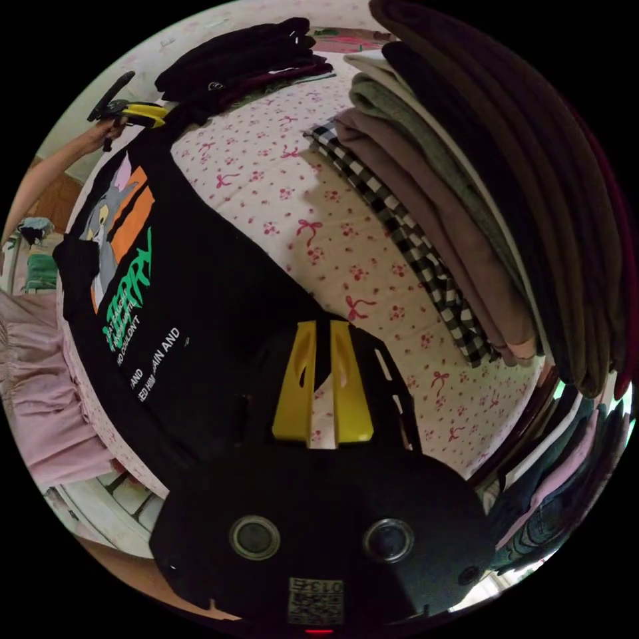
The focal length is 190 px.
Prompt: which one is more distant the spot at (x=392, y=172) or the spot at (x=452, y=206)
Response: The spot at (x=392, y=172)

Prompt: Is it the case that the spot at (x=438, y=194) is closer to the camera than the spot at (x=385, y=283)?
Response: Yes

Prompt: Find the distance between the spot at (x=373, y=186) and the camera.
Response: Approximately 16.5 centimeters

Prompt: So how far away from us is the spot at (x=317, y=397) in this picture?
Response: Approximately 20.2 centimeters

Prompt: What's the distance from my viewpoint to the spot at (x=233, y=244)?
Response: Approximately 18.4 centimeters

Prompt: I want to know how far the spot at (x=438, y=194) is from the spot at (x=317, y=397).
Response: Approximately 23.7 centimeters

